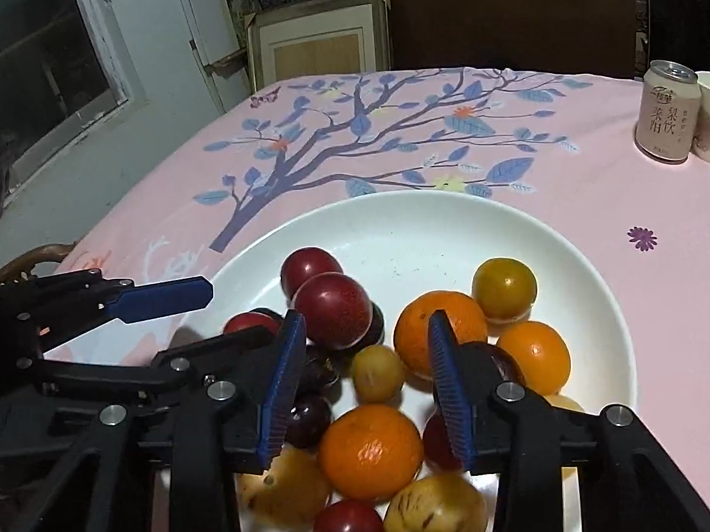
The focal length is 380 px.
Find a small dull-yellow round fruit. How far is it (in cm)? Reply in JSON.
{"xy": [378, 372], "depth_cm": 16.9}
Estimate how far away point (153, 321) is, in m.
0.264
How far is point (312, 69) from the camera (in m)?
1.335
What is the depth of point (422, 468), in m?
0.138
